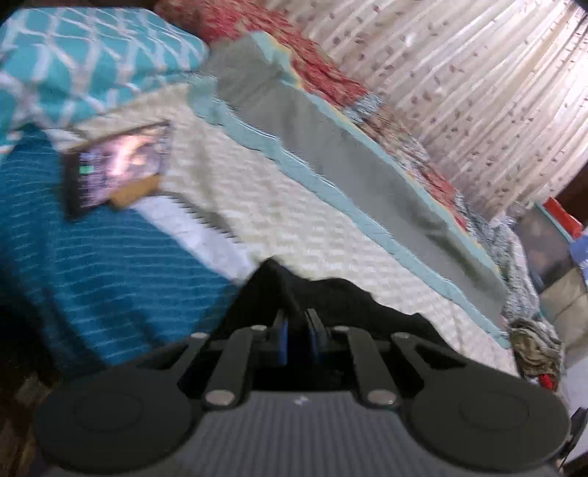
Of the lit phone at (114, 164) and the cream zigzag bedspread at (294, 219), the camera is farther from the cream zigzag bedspread.
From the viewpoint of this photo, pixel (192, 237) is 10 inches away.
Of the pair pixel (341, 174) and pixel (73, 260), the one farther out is pixel (341, 174).
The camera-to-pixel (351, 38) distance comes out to 38 inches.
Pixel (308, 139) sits 24 inches from the camera.
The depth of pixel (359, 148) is 27 inches.
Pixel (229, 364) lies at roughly 3 inches from the camera.
